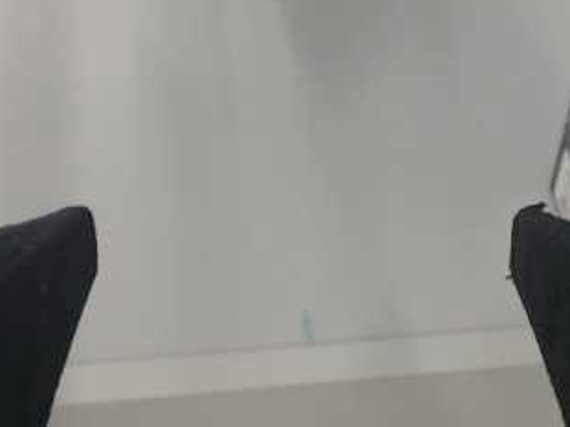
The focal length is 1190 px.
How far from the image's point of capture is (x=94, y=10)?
1.656 feet

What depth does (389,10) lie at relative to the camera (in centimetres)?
50.5

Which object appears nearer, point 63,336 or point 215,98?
point 63,336

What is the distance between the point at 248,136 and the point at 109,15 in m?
0.092

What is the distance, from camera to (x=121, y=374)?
1.275 ft

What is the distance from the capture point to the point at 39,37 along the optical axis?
0.494 m

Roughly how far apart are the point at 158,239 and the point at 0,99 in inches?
3.82

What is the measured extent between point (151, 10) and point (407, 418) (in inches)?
8.19

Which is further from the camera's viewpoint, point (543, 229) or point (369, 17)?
point (369, 17)

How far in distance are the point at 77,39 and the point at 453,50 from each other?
0.509 ft

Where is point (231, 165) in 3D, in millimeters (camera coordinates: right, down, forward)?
(-20, -18, 448)

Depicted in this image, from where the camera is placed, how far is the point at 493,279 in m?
0.413

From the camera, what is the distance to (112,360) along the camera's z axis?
0.394 metres

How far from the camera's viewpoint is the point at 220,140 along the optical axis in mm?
456

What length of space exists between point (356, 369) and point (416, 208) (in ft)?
0.243

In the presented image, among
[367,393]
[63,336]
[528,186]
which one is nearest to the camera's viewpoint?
[63,336]

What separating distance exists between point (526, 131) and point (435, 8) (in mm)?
78

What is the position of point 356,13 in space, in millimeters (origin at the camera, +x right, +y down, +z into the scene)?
(30, -85, 504)

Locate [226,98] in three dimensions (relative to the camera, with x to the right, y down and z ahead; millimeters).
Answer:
(-23, -46, 471)

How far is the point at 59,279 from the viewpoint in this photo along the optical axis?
0.138 meters

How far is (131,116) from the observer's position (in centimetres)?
46.4

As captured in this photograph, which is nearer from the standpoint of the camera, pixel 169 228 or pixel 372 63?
pixel 169 228

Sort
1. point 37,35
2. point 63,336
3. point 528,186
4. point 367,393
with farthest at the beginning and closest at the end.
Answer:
point 37,35, point 528,186, point 367,393, point 63,336
